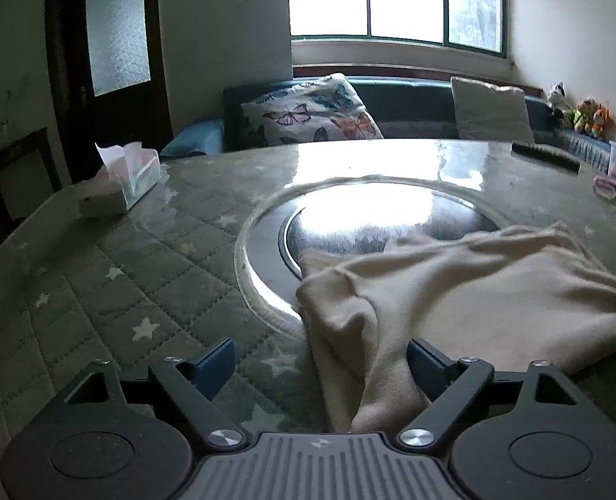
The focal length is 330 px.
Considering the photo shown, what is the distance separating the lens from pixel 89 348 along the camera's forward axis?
20.1cm

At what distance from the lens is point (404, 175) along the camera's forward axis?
450 millimetres

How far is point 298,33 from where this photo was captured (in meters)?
2.253

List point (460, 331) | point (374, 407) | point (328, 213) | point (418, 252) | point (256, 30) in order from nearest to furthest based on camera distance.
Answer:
point (374, 407)
point (460, 331)
point (418, 252)
point (328, 213)
point (256, 30)

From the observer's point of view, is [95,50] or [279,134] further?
[95,50]

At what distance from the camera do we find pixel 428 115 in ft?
6.004

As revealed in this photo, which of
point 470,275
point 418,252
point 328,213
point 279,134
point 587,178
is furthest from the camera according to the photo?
point 279,134

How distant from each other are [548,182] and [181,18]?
202.3cm

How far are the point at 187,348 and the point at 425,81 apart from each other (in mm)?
2198

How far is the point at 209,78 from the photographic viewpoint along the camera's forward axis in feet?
5.678

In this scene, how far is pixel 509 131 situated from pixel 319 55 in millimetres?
1492

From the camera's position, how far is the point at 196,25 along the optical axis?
1546 millimetres

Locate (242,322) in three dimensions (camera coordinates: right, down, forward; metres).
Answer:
(-0.045, 0.050, 0.222)

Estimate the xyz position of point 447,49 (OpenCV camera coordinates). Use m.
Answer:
(1.164, -1.728, 2.253)

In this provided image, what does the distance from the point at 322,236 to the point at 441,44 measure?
295.0 cm

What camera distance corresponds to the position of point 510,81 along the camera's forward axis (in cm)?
236.5

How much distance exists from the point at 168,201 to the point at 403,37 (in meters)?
2.764

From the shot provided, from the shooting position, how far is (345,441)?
58 millimetres

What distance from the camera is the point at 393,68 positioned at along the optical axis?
208.8cm

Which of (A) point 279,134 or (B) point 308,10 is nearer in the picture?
(A) point 279,134

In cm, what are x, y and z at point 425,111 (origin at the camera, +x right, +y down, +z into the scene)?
(71.5, -86.2, 182.0)

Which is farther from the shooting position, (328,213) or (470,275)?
(328,213)

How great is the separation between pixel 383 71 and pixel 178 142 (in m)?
1.594
